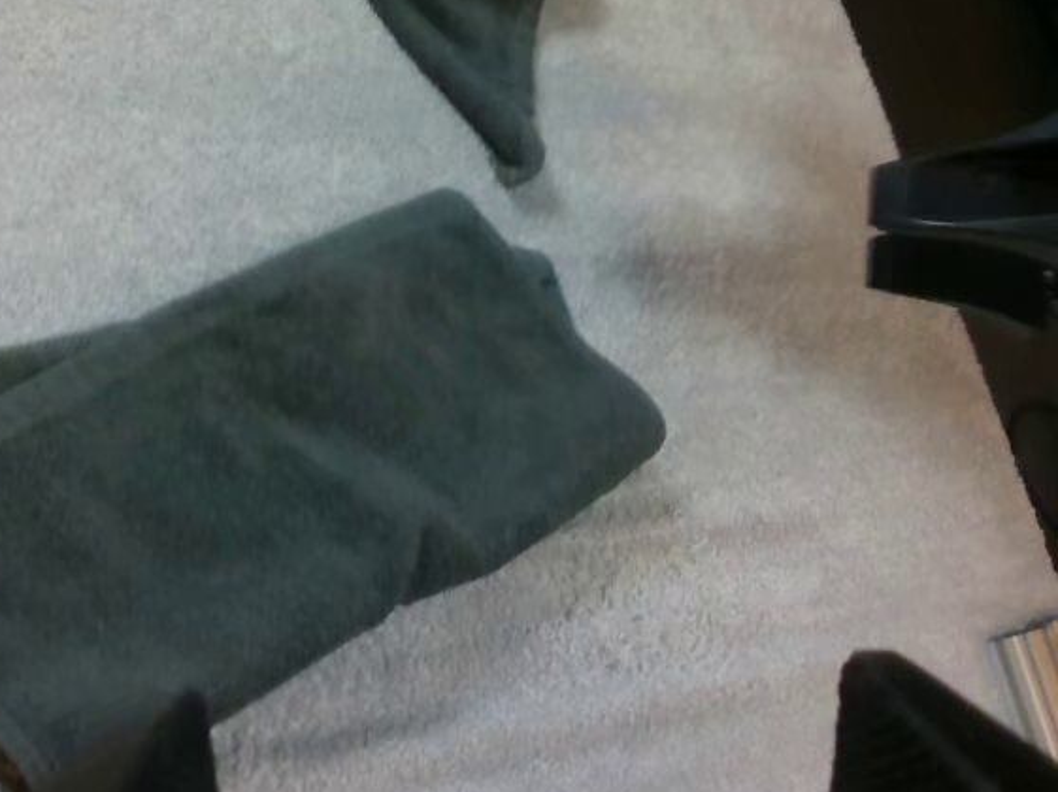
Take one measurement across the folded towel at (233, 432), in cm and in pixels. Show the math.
Real size ≈ 13.6 cm
Edge pixels: (187, 298), (312, 662)
Size in pixels = √((312 - 187)² + (662 - 298)²) = 385 px
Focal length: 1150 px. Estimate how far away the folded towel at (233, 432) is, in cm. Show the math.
Depth = focal length × real size / size in pixels = 1150 × 13.6 / 385 = 40.6 cm
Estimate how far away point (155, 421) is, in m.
0.39
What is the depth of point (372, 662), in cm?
39.6
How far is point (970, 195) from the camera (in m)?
0.37
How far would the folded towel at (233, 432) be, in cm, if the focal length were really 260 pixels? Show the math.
Depth = focal length × real size / size in pixels = 260 × 13.6 / 385 = 9.2 cm
